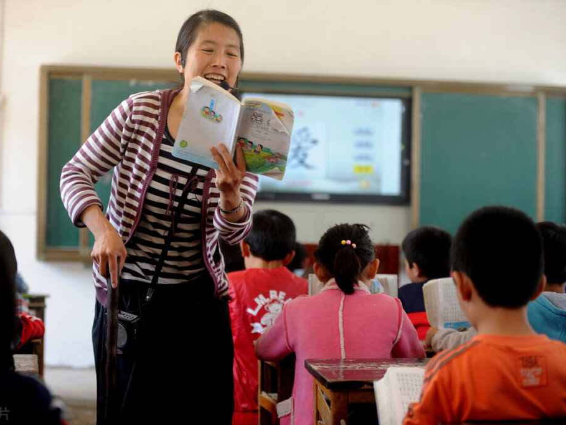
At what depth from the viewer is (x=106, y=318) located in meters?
1.20

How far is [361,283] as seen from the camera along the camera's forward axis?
173 centimetres

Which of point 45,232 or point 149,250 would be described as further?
point 45,232

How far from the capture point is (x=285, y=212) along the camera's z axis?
14.3ft

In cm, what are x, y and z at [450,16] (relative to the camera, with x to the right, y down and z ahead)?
(129, -151, 460)

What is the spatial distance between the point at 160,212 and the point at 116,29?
11.4 ft

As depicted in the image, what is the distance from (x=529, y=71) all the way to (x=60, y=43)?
11.7ft

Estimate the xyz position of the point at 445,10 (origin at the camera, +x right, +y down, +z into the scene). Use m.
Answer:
(1.25, -1.55, 4.59)

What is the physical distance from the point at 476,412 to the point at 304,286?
1.33 meters

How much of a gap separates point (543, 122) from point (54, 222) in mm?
3688

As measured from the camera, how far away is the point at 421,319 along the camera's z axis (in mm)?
2088

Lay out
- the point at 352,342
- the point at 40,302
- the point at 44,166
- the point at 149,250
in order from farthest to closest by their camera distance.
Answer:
the point at 44,166 > the point at 40,302 > the point at 352,342 > the point at 149,250

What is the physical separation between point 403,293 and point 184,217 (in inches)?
45.8

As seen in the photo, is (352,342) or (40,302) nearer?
(352,342)

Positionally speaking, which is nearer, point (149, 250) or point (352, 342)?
point (149, 250)

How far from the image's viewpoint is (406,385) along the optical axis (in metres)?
1.09

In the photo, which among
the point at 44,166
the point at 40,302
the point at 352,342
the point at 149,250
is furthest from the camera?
the point at 44,166

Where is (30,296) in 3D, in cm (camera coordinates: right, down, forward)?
(-125, 41, 290)

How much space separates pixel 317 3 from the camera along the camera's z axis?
4.49m

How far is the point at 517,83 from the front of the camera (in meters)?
4.60

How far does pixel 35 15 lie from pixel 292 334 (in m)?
3.66

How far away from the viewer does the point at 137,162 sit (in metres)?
1.29

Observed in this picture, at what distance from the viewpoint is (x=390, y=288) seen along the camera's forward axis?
6.89ft
